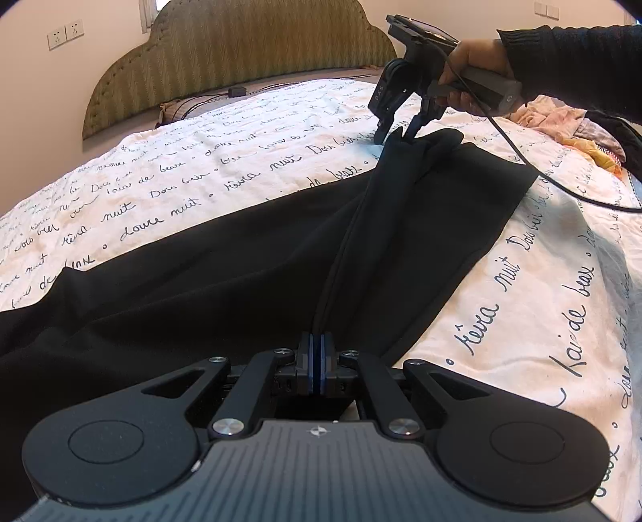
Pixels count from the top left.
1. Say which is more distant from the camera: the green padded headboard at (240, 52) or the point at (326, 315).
the green padded headboard at (240, 52)
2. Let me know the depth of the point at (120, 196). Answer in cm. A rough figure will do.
31 centimetres
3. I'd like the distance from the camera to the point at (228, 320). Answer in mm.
159 millimetres
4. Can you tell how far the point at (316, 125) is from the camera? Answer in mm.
438 millimetres
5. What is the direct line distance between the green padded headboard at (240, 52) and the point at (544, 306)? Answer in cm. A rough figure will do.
157 centimetres
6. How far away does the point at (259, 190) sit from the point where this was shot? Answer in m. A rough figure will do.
0.28 metres
